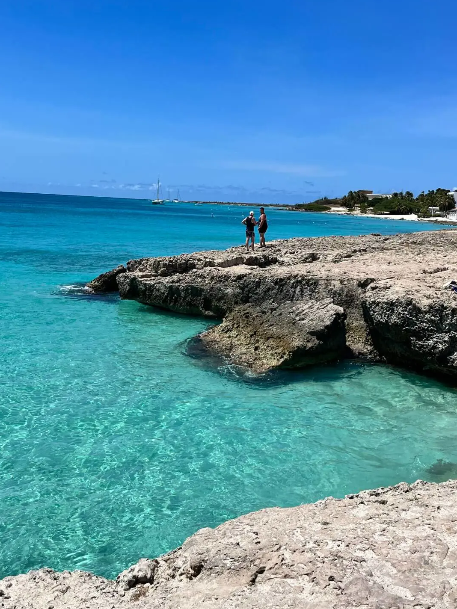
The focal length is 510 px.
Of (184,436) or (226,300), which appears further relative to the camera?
(226,300)

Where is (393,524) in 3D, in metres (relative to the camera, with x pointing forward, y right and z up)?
(4.57, 1.44, -1.92)

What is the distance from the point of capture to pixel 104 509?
21.6 feet

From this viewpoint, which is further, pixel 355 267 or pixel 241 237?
pixel 241 237

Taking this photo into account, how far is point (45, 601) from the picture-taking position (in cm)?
397

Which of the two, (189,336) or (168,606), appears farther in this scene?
(189,336)

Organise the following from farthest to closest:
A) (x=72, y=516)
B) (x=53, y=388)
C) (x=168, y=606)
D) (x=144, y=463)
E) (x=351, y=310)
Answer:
(x=351, y=310)
(x=53, y=388)
(x=144, y=463)
(x=72, y=516)
(x=168, y=606)

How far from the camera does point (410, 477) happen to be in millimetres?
7390

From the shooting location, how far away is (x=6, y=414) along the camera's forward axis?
9.13 metres

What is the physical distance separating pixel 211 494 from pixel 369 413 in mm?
3908

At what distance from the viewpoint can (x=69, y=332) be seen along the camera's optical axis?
574 inches

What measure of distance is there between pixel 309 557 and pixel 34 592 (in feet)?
7.17

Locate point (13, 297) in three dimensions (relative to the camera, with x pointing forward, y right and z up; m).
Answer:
(18.94, -8.09, 0.25)

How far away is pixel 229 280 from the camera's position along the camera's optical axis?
611 inches

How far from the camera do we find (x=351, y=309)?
43.7ft

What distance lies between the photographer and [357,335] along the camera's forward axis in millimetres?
13059

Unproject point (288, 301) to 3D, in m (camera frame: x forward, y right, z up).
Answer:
(13.34, 1.55, 0.09)

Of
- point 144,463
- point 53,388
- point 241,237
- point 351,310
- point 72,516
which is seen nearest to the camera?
point 72,516

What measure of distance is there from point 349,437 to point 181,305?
9.19 meters

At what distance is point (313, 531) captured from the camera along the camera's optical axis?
450 centimetres

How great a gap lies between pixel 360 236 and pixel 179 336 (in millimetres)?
20722

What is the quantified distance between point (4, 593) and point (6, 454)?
405 centimetres

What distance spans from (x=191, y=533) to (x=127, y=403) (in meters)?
3.94
